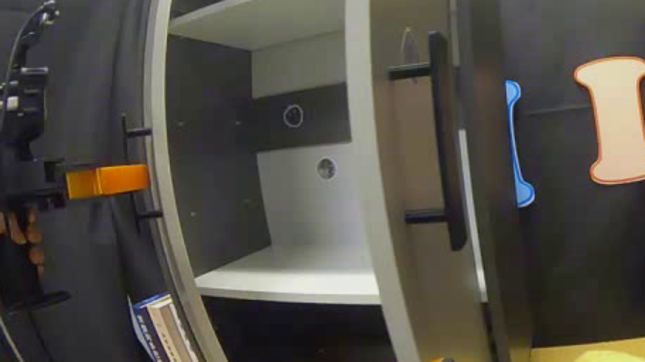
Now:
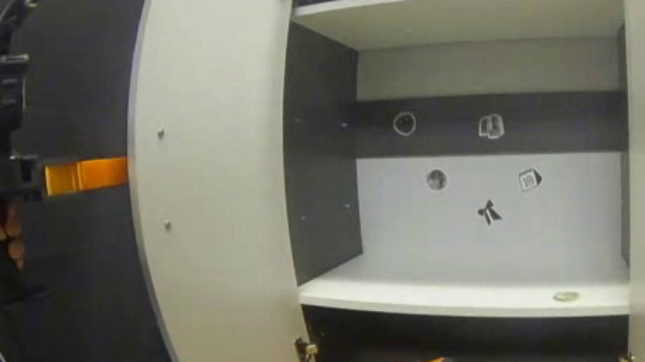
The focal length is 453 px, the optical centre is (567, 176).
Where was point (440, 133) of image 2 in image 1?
[325, 123]
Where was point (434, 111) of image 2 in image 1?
[319, 100]
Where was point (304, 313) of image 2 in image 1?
[205, 303]
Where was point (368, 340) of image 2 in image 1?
[278, 328]
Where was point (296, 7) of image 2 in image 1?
[172, 18]
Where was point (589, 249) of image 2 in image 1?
hidden
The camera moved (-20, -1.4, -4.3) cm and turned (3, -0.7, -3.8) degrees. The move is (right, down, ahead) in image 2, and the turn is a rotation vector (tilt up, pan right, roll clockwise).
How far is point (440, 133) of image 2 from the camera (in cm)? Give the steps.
Same point in image 1: (325, 123)
Lens distortion: too large to triangulate
Estimated depth ≈ 81.3 cm
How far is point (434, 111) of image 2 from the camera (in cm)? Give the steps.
Same point in image 1: (319, 100)
Lens distortion: too large to triangulate
Estimated depth ≈ 80.9 cm
